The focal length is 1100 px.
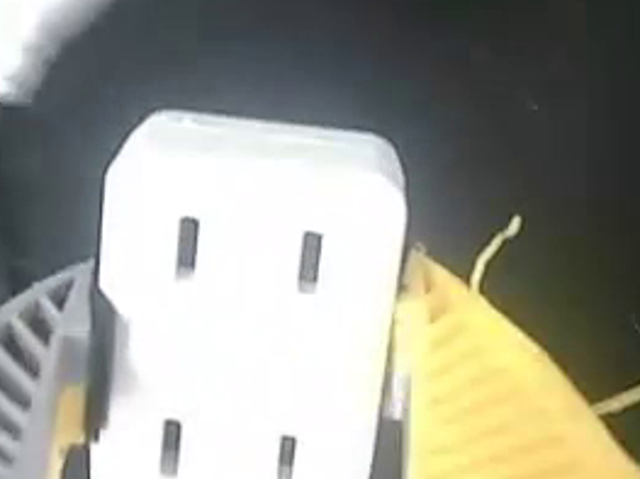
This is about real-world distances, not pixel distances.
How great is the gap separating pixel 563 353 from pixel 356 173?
0.12 meters

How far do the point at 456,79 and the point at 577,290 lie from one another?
0.164 ft

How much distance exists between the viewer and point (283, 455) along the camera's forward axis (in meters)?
0.13

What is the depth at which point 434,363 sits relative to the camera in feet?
0.39

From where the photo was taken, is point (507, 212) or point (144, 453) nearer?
point (144, 453)

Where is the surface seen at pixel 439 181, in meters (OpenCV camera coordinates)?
(0.022, -0.011, 0.210)

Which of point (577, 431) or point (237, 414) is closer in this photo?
point (577, 431)

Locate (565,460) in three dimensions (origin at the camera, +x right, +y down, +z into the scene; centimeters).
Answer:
(2.1, 1.9, 10.1)

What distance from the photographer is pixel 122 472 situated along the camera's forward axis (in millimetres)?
134

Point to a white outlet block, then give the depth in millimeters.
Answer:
(244, 341), 127 millimeters

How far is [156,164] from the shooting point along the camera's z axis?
120 mm

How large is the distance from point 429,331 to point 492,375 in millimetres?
11

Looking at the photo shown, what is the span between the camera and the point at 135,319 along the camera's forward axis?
0.13 m

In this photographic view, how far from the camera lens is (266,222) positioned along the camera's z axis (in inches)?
4.80

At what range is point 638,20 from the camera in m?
0.20

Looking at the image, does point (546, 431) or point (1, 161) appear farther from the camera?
point (1, 161)

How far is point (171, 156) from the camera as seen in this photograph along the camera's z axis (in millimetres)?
120

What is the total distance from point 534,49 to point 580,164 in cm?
2.4
